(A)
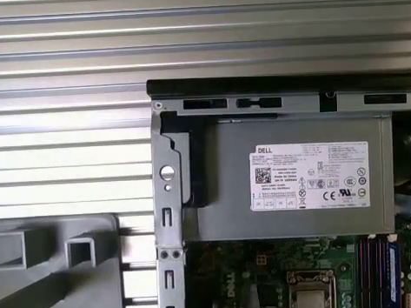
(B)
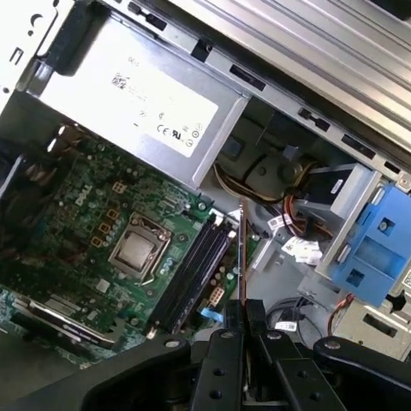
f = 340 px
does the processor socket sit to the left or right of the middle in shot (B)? Left
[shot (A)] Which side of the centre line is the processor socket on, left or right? Right
